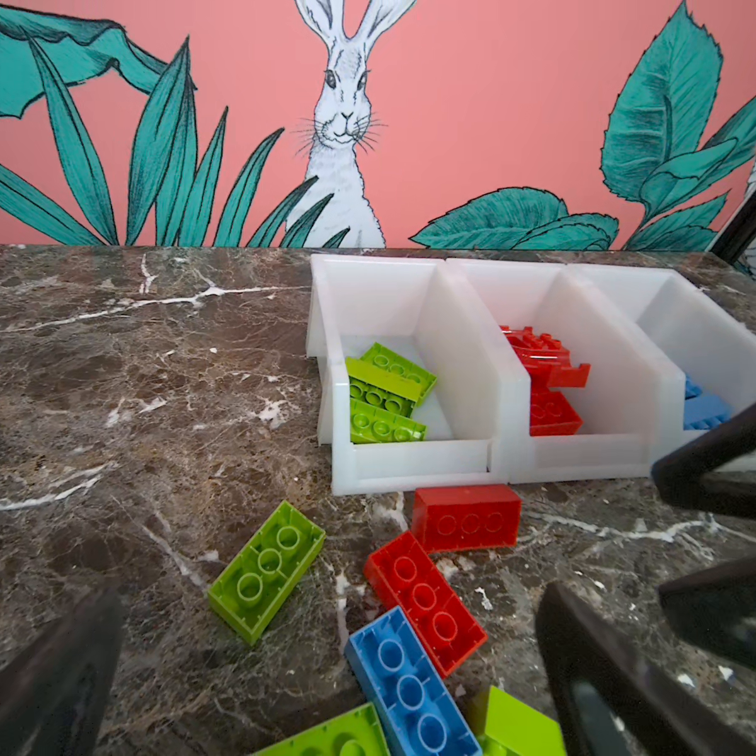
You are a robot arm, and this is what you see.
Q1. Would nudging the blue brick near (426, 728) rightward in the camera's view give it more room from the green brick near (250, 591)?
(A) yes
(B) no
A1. A

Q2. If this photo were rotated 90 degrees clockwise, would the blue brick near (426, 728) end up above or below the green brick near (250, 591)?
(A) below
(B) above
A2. A

